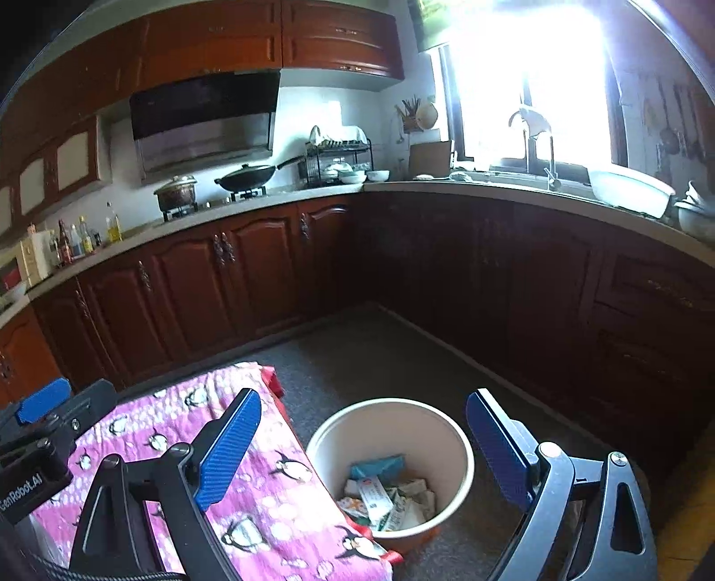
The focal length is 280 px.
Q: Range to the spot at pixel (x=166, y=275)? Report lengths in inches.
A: 41.7 inches
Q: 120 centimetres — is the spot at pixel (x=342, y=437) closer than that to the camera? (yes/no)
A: yes
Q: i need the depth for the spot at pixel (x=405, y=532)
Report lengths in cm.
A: 27.7 centimetres
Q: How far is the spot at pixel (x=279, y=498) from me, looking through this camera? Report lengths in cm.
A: 24.7 centimetres
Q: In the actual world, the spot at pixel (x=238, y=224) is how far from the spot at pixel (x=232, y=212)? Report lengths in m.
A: 0.068 metres
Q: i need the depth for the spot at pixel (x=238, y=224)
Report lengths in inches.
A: 46.2 inches
